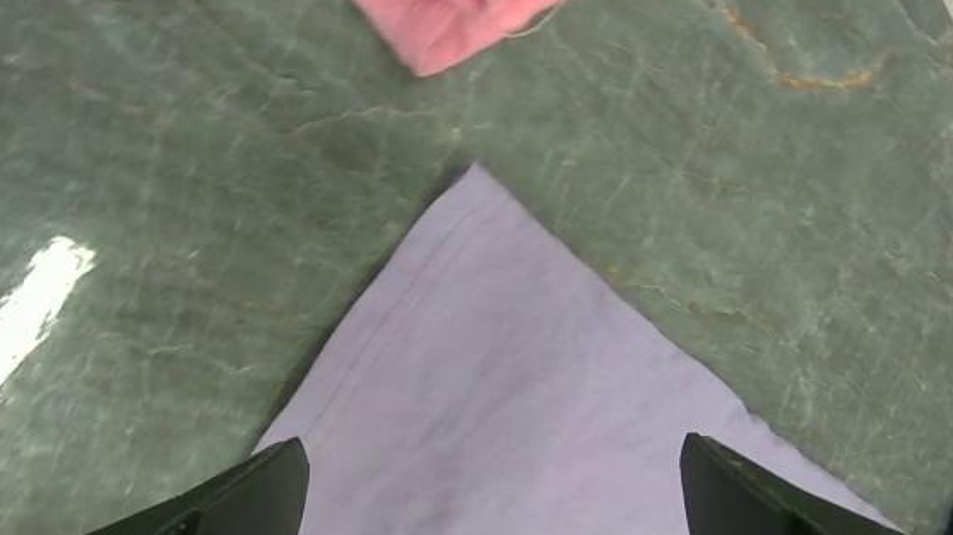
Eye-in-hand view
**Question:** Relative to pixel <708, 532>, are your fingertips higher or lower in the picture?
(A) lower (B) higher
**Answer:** (B) higher

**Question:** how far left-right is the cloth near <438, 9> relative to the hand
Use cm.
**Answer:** left by 1.8 centimetres

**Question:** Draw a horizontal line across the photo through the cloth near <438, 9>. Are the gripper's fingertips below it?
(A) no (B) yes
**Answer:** (B) yes

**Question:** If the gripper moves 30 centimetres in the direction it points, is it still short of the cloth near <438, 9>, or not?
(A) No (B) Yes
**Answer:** (A) No

